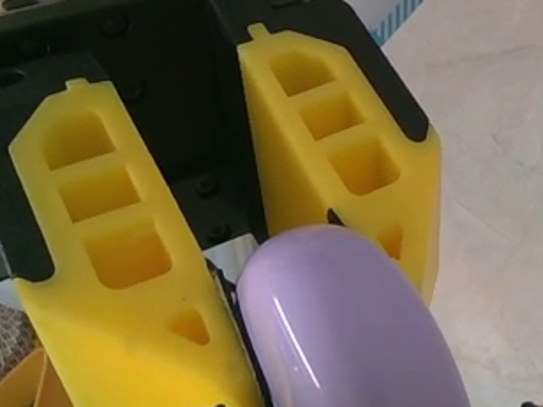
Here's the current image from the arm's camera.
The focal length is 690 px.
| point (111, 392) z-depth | 10.5 cm |
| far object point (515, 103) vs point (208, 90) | point (515, 103) |
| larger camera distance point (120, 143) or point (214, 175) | point (214, 175) |
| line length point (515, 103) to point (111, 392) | 45.9 cm |
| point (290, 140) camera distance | 11.7 cm |
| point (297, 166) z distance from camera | 11.7 cm |
